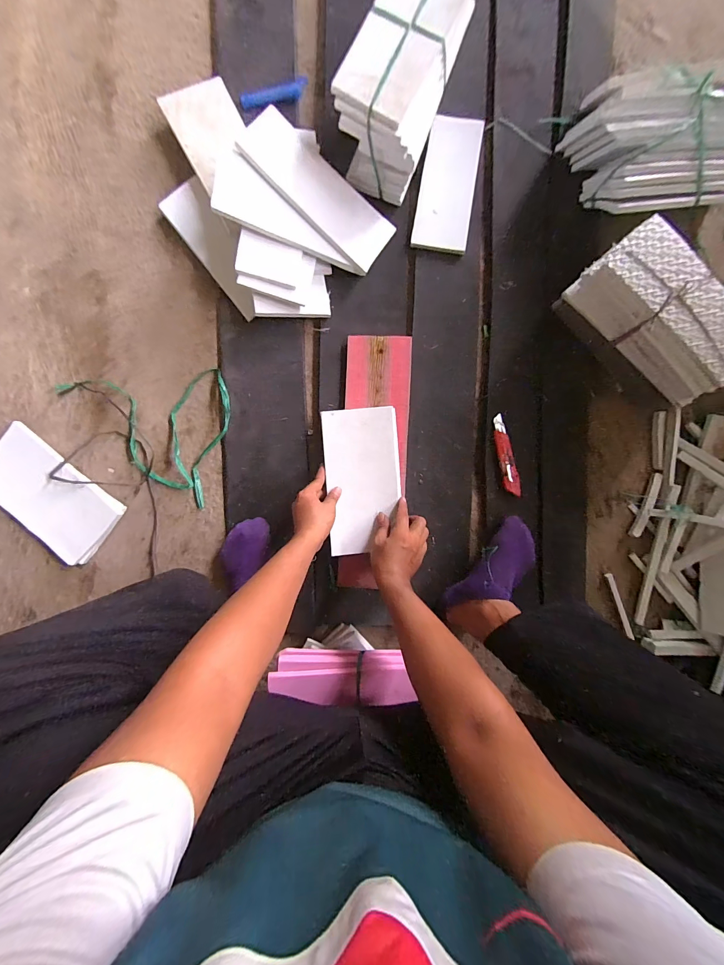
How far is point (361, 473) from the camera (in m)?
0.640
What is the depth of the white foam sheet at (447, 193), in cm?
67.0
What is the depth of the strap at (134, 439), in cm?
67.4
